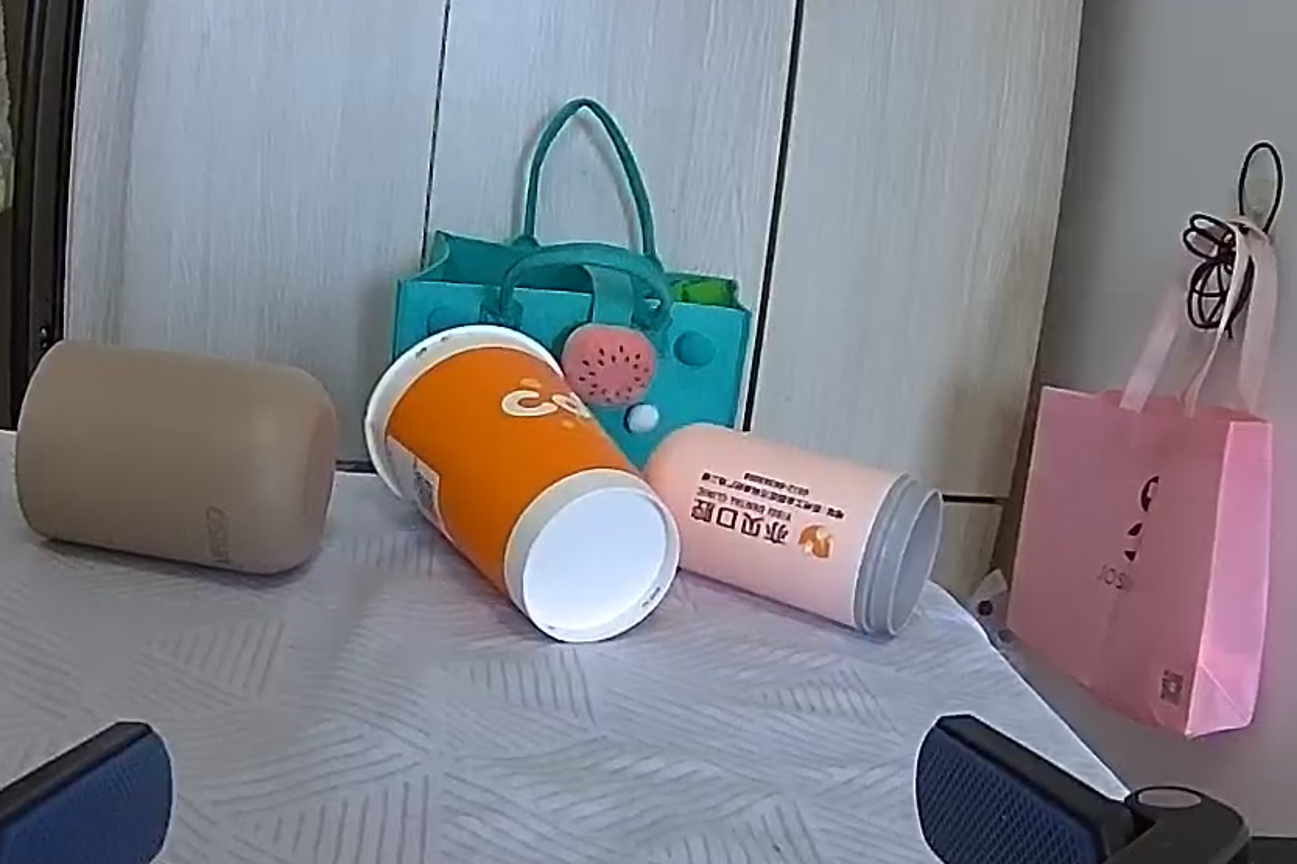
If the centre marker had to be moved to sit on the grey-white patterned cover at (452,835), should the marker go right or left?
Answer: left
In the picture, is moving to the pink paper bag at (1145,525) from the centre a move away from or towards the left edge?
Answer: away from
